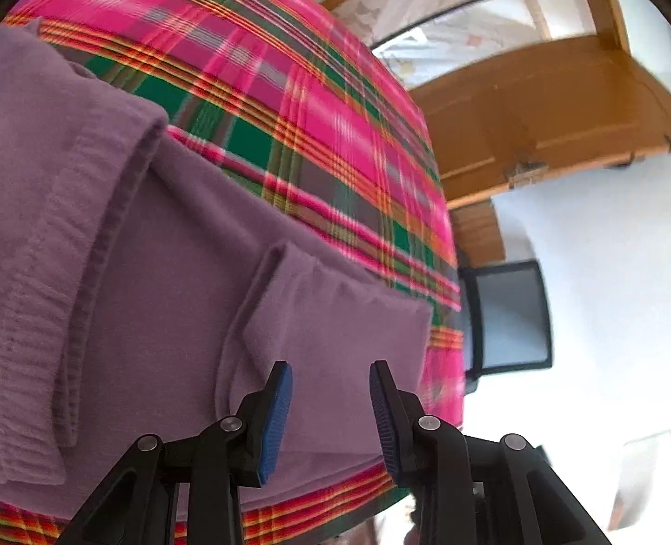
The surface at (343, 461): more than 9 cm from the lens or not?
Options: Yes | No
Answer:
Yes
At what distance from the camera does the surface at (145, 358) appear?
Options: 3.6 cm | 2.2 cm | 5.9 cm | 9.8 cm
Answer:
9.8 cm
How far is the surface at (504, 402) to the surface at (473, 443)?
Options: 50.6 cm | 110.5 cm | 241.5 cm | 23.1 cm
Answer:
110.5 cm
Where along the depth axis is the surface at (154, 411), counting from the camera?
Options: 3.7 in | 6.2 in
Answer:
3.7 in
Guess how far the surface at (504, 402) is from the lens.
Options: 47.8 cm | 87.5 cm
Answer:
87.5 cm
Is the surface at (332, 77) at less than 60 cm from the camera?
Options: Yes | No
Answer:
Yes
